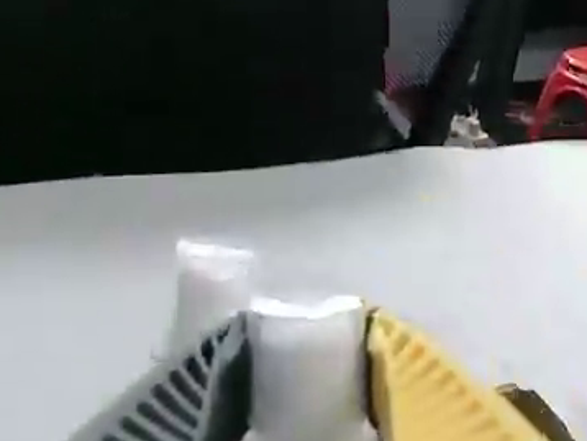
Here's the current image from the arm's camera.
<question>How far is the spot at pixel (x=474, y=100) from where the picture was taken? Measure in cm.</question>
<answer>154.3</answer>
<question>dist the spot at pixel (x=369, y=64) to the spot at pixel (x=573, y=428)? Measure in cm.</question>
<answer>33.0</answer>
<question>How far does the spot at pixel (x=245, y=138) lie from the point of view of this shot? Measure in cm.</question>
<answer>58.6</answer>
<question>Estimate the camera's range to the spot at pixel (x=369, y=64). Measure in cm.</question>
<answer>56.1</answer>
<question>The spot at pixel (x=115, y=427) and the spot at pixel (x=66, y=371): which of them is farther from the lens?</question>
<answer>spot at pixel (x=66, y=371)</answer>
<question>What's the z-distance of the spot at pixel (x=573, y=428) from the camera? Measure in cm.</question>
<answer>31.1</answer>
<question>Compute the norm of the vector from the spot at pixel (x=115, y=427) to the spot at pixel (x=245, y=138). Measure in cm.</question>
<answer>49.9</answer>
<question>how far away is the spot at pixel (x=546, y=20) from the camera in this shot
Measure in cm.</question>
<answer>163.6</answer>
